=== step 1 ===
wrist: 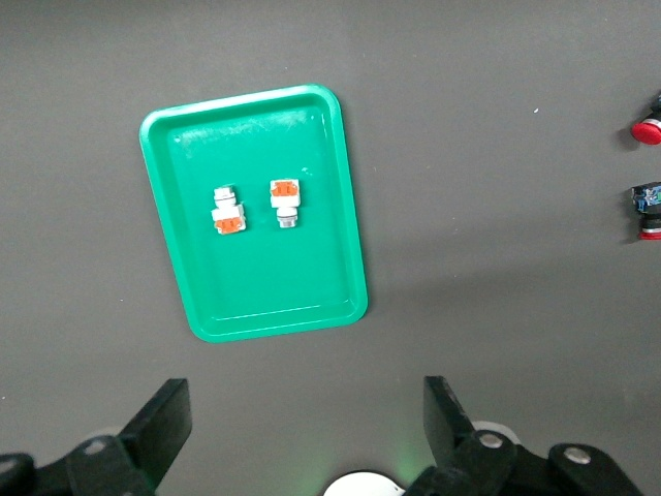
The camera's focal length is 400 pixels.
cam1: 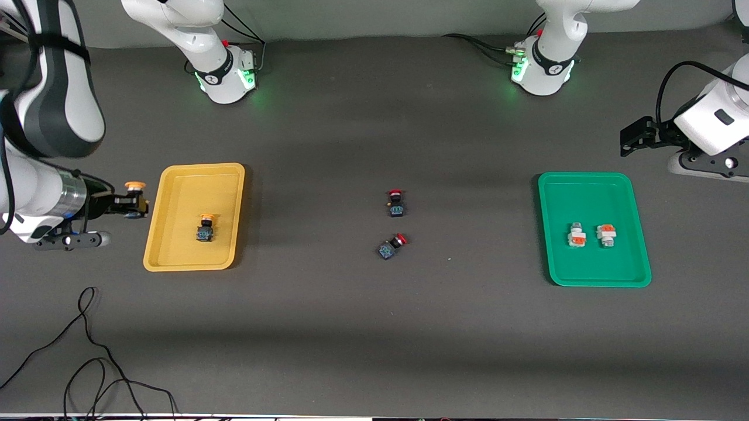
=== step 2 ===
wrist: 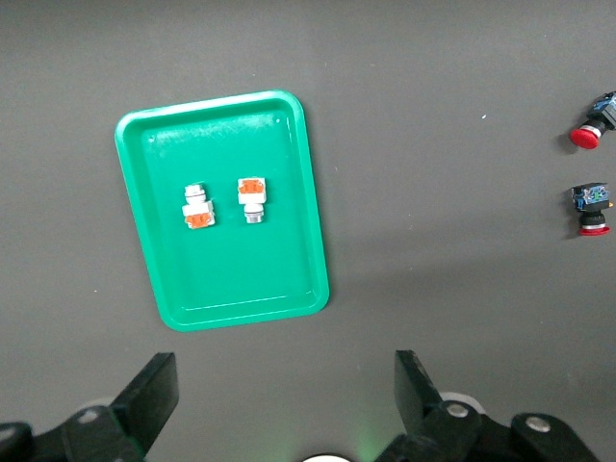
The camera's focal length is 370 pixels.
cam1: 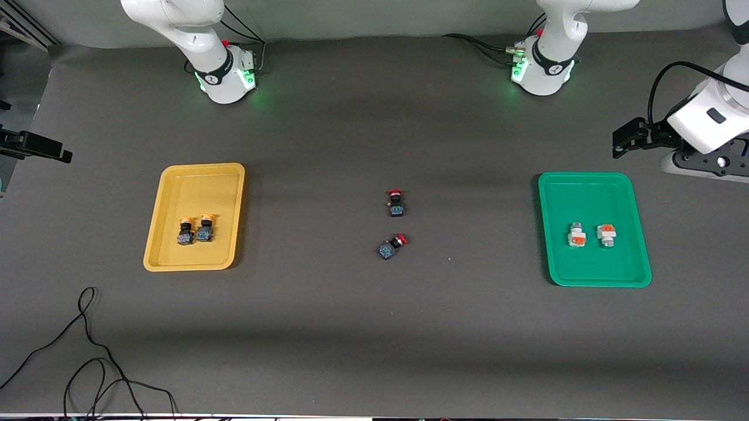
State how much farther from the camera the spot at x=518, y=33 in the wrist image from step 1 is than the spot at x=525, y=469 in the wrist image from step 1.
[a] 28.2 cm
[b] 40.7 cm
b
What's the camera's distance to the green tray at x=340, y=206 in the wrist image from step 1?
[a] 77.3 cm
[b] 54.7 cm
b
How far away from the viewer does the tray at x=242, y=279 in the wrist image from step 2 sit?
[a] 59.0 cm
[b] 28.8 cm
a
